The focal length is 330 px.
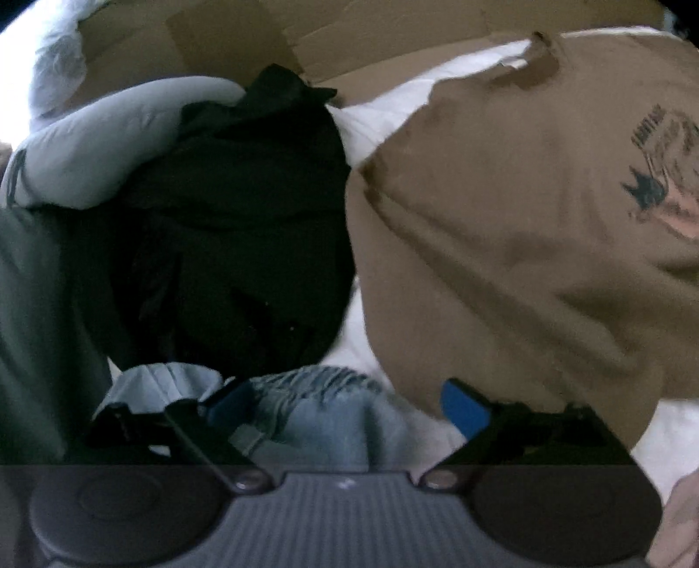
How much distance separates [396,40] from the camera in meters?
0.344

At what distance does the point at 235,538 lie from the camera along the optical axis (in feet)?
0.121

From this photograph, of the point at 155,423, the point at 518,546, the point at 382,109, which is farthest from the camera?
the point at 382,109

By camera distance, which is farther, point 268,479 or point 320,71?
point 320,71

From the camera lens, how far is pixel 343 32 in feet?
1.060

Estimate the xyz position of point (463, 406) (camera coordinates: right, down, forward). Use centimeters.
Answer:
(4.0, 4.0, 10.9)

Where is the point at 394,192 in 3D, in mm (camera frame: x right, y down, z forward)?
(26, -68, 201)

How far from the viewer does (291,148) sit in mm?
207

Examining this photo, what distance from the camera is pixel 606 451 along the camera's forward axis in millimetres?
54

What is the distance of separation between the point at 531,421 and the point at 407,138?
0.209 m

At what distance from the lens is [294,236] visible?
0.187 meters

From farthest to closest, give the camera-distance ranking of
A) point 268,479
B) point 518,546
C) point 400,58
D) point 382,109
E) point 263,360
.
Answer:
1. point 400,58
2. point 382,109
3. point 263,360
4. point 268,479
5. point 518,546

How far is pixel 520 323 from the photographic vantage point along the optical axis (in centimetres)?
14.2

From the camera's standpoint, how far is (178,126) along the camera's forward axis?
0.197 m

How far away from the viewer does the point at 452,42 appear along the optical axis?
1.142 ft

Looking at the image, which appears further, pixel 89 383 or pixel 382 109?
pixel 382 109

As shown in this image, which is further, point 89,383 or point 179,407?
point 89,383

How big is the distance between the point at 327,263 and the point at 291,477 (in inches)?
5.53

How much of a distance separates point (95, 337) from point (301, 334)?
15.8 centimetres

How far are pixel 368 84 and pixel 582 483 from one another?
418 millimetres

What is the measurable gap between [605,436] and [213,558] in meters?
0.096

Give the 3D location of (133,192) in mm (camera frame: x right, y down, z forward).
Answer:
(-160, -77, 187)

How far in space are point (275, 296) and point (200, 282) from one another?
0.050 m
